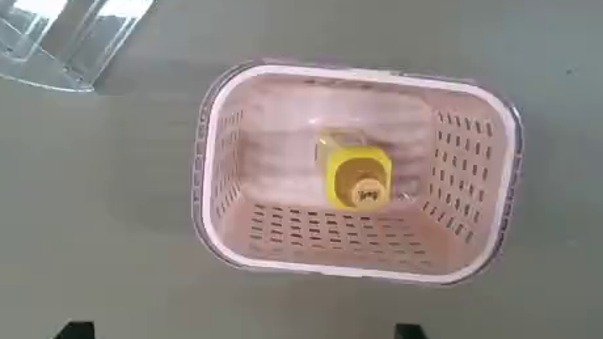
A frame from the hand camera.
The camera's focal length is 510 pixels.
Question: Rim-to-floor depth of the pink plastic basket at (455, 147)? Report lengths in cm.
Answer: 17.2

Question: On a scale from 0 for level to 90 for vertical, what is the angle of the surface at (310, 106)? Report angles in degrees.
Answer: 3

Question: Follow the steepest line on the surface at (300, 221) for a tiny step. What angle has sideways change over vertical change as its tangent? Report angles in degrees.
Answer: 6

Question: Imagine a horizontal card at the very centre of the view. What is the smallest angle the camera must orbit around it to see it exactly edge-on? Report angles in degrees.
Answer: 78

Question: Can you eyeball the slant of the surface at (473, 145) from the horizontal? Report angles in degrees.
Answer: 84

